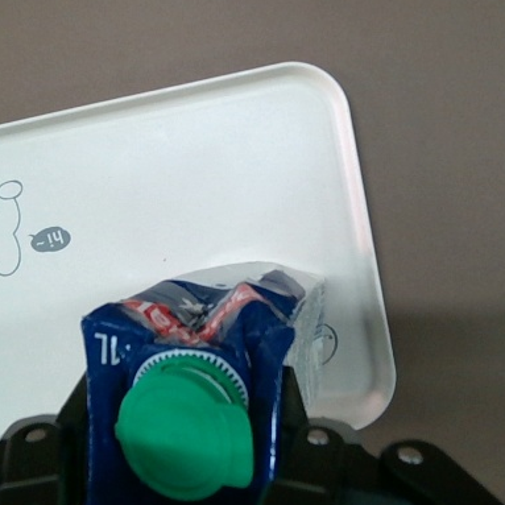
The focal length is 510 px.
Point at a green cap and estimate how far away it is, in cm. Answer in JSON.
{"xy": [185, 437], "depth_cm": 11.4}
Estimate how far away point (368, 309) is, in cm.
30.5
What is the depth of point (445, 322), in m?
0.301
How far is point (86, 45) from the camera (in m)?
0.342
